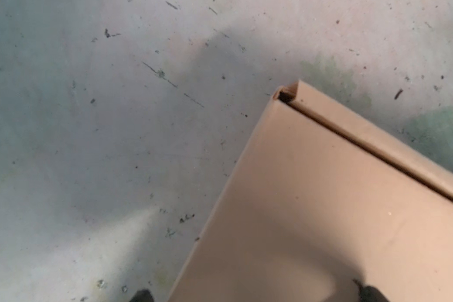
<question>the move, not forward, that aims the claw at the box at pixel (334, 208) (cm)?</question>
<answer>right by 2.4 cm, up by 2.6 cm</answer>
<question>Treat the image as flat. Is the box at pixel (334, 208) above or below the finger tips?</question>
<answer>above</answer>
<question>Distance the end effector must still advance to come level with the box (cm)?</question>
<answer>around 0.7 cm</answer>
